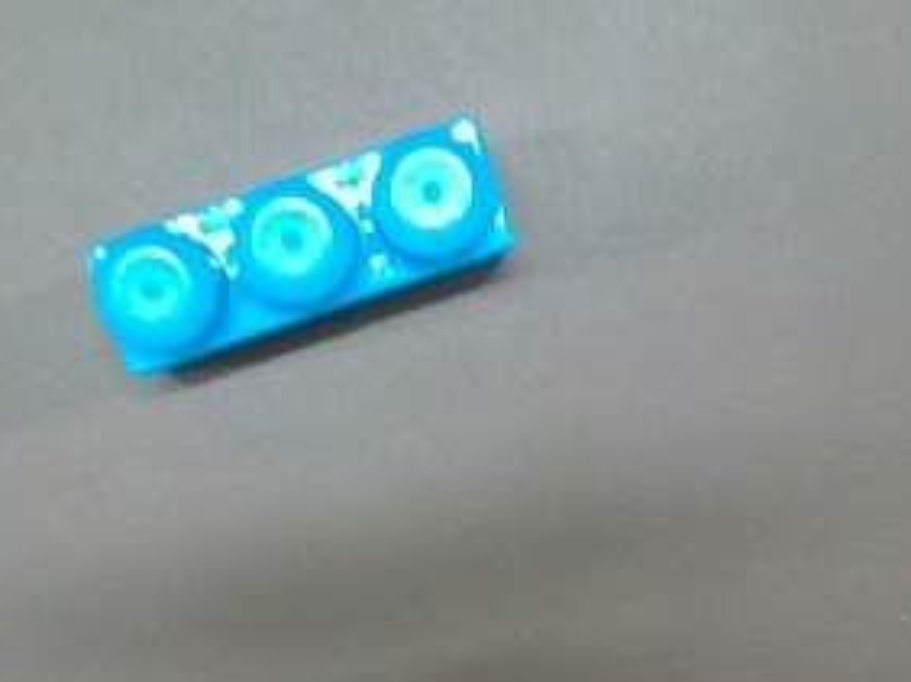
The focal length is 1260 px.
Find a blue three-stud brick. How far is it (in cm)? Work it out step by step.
Location: (282, 256)
Edges: (102, 314), (495, 183)
Size in pixels = √((495 - 102)² + (314 - 183)²) = 414 px
True size ≈ 8.9 cm
Distance = focal length × true size / size in pixels = 1260 × 8.9 / 414 = 27.1 cm
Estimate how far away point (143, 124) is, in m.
0.315
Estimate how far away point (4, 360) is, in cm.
32.3
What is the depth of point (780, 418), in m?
0.332
